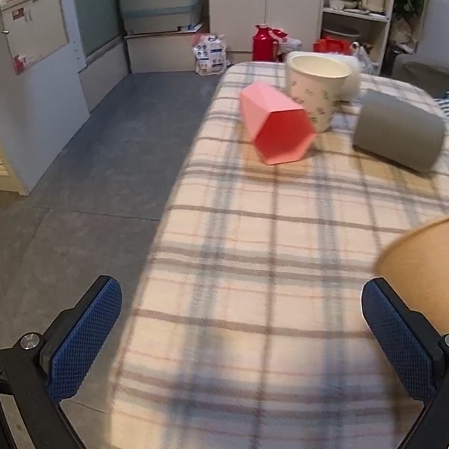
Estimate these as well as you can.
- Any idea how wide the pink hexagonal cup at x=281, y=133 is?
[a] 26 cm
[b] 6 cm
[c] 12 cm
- [b] 6 cm
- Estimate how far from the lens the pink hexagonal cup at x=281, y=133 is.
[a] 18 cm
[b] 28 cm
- [b] 28 cm
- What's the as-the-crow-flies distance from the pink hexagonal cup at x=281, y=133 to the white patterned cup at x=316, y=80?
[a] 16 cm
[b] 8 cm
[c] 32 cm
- [b] 8 cm
